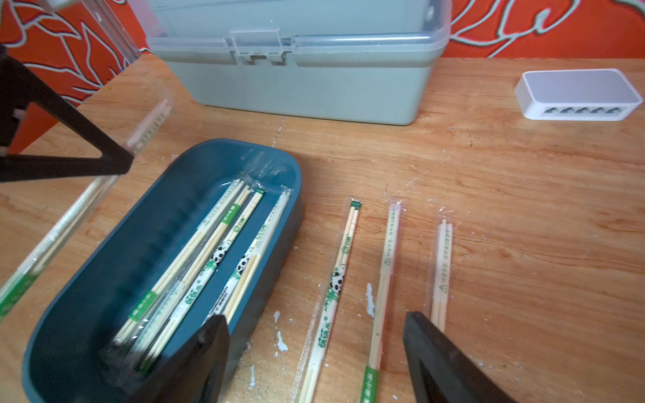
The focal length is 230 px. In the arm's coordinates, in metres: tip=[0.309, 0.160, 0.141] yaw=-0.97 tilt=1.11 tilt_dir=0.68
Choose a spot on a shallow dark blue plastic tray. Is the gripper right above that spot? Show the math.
Shallow dark blue plastic tray: at (86, 314)
Spot straight below the gripper: (339, 352)
Gap right in the image ~ -0.233 m
Gap up in the image ~ 0.025 m
Image right, in the arm's axes = (cos(yaw), sin(yaw)) = (cos(-0.97), sin(-0.97)) = (0.565, -0.825)
Image up, in the arm's axes = (-sin(yaw), cos(yaw)) = (0.825, 0.565)
Move = gap right * image right + gap up * image up = -0.233 * (0.565, -0.825) + 0.025 * (0.825, 0.565) = (-0.111, 0.206) m
Goal = tip + move = (0.309, 0.160) + (-0.111, 0.206) = (0.198, 0.366) m
Length of the move = sqrt((-0.111)**2 + 0.206**2) = 0.234 m
Lined up (within 0.02 m)? 0.234 >= 0.02, so no
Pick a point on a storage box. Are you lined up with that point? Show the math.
Storage box: at (332, 59)
Spot straight below the gripper: (339, 352)
Gap right in the image ~ 0.013 m (measured parallel to the ground, though from here the point appears left of the landing spot)
Gap up in the image ~ 0.264 m
Image right, in the arm's axes = (cos(yaw), sin(yaw)) = (cos(-0.97), sin(-0.97)) = (0.565, -0.825)
Image up, in the arm's axes = (-sin(yaw), cos(yaw)) = (0.825, 0.565)
Move = gap right * image right + gap up * image up = 0.013 * (0.565, -0.825) + 0.264 * (0.825, 0.565) = (0.225, 0.138) m
Goal = tip + move = (0.309, 0.160) + (0.225, 0.138) = (0.534, 0.298) m
Length of the move = sqrt(0.225**2 + 0.138**2) = 0.264 m
Lined up (within 0.02 m)? 0.264 >= 0.02, so no
